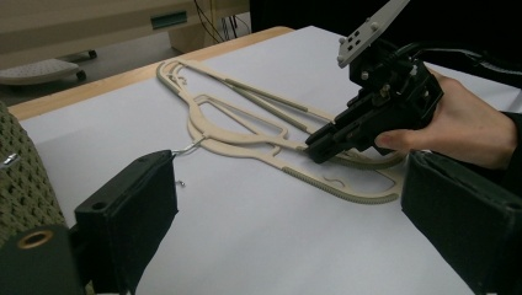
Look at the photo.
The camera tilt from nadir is 48°.
